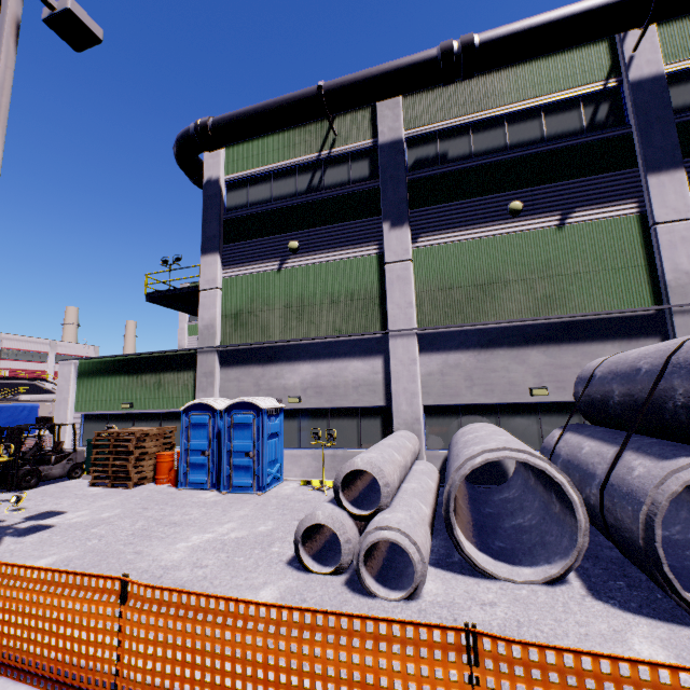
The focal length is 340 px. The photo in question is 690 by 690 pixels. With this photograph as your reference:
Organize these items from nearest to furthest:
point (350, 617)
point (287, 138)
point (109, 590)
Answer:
point (350, 617), point (109, 590), point (287, 138)

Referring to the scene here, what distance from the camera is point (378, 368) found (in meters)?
12.2

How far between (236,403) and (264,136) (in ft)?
38.3

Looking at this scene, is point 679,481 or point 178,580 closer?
point 679,481

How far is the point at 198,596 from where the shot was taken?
117 inches

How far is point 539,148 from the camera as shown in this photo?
38.0 feet

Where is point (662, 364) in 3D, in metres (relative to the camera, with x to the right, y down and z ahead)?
(5.17, 0.32, 5.62)

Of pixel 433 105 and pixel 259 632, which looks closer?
pixel 259 632

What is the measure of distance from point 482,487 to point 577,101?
1299cm

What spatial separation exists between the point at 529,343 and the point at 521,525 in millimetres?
5763

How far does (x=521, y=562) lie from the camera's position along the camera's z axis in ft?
18.7

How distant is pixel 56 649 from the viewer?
3275 mm

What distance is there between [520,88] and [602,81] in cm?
244

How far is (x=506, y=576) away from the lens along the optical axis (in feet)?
17.3

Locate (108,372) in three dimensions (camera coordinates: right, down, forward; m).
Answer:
(-10.91, 1.27, 15.90)

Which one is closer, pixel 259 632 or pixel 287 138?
pixel 259 632

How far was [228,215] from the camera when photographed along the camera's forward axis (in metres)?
15.1

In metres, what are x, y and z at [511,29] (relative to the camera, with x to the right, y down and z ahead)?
(5.13, -9.70, 10.62)

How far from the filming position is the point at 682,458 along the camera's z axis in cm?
452

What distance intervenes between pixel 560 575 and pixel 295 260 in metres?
12.1

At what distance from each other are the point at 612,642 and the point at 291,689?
3.77 metres

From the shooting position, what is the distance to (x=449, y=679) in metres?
2.31

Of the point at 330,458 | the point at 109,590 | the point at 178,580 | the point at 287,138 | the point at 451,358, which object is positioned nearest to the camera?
the point at 109,590
